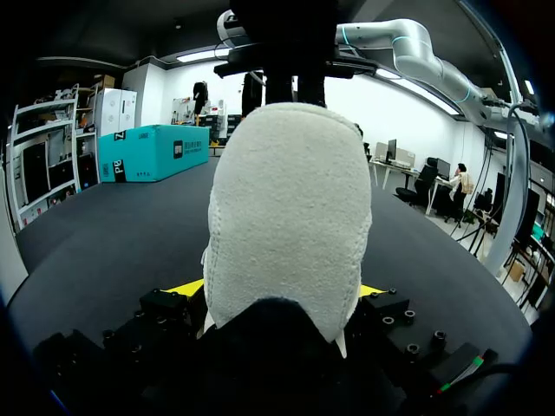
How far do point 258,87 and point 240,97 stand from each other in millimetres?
1069

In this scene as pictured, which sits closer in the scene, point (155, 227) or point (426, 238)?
point (155, 227)

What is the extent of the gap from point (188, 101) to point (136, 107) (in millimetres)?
1054

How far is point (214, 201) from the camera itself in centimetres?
6.9

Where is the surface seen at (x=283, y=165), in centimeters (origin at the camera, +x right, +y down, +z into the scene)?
(0.3, -1.7, 6.4)

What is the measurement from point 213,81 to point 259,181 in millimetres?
3726

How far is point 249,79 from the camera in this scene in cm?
188.3

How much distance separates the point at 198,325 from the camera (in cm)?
7.4

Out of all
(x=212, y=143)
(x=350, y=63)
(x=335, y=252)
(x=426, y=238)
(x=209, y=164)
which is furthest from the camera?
(x=212, y=143)

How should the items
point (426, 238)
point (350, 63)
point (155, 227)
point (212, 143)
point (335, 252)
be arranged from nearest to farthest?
point (335, 252)
point (350, 63)
point (155, 227)
point (426, 238)
point (212, 143)

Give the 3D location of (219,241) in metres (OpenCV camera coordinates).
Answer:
(-0.021, 0.011, 0.066)

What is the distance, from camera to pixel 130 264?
136 millimetres

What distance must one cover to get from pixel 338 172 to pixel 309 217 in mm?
20

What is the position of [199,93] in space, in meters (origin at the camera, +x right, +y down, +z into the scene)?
(-1.106, -1.743, 2.089)

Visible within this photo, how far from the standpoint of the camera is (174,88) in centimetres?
263.5

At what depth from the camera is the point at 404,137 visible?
284.2cm

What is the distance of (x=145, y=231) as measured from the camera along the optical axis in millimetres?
195

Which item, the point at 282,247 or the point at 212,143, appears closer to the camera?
the point at 282,247

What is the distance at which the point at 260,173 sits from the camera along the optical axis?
65 millimetres

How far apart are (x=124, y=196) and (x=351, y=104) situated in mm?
3512

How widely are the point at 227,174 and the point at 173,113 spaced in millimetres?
3920

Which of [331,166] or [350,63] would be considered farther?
[350,63]

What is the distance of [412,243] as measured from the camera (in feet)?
0.733
